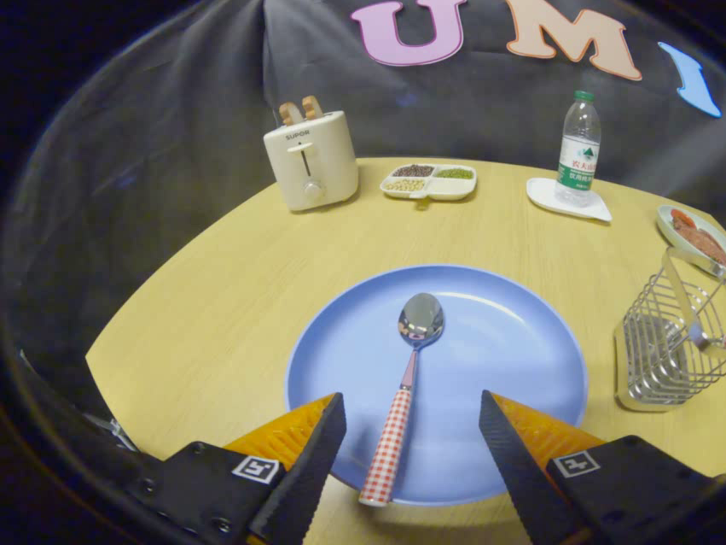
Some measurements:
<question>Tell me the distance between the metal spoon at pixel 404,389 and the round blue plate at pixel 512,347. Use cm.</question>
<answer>Approximately 9.3 cm</answer>
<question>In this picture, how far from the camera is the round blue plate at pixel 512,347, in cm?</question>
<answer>Approximately 18.1 cm</answer>
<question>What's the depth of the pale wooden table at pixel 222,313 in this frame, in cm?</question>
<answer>Approximately 29.1 cm</answer>
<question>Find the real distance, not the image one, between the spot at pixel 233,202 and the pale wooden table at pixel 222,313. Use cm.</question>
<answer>Approximately 69.7 cm</answer>
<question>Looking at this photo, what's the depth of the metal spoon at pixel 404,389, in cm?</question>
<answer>Approximately 15.4 cm</answer>
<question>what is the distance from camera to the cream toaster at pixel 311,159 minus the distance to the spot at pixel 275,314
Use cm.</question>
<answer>Approximately 11.9 cm</answer>
